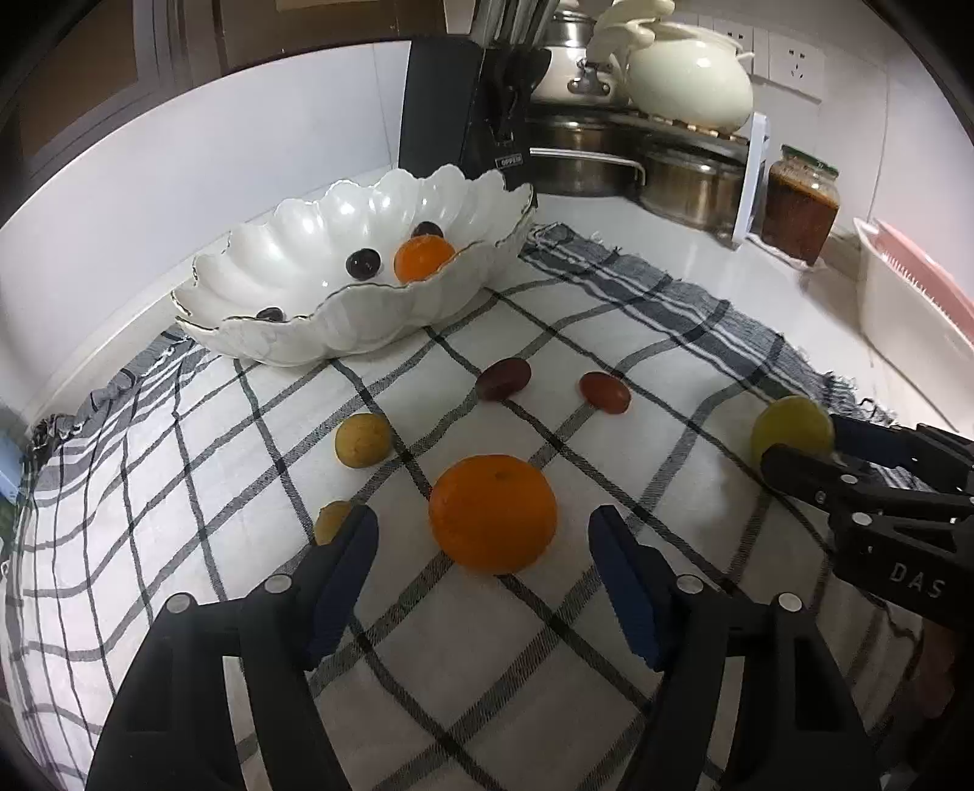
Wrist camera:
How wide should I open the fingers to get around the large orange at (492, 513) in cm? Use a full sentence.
To grasp the large orange at (492, 513), the gripper must open about 4.6 cm.

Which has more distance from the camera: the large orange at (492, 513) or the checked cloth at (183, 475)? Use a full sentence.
Of the checked cloth at (183, 475) and the large orange at (492, 513), the one with the larger depth is the checked cloth.

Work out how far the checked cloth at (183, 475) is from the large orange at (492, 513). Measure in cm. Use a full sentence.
Measured point to point, the checked cloth at (183, 475) and the large orange at (492, 513) are 19.9 cm apart.

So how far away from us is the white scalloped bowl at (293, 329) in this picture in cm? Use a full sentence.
The camera is separated from the white scalloped bowl at (293, 329) by 16.3 cm.

